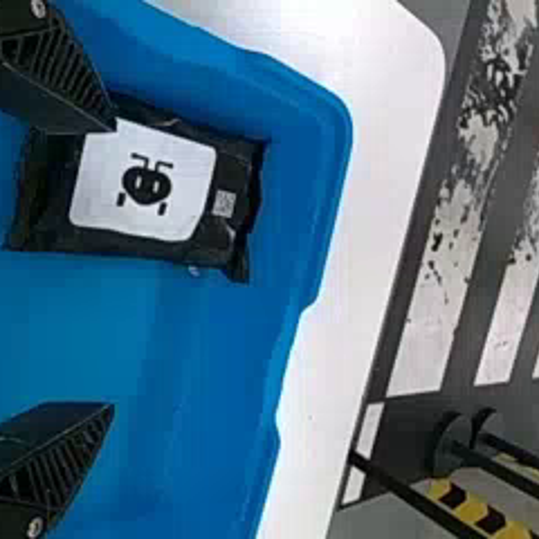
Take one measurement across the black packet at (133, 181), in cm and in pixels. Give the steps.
Actual span ≈ 12.8 cm
Edges: (22, 166), (259, 200)
Span in the image = √((259 − 22)² + (200 − 166)²) = 239 px
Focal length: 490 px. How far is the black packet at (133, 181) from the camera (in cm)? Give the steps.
Depth = focal length × actual span / span in the image = 490 × 12.8 / 239 = 26.2 cm
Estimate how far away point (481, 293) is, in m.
2.224
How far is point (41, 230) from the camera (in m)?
0.233
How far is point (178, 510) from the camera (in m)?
0.322
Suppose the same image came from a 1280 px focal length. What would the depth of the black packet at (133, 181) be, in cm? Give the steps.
Depth = focal length × actual span / span in the image = 1280 × 12.8 / 239 = 68.6 cm
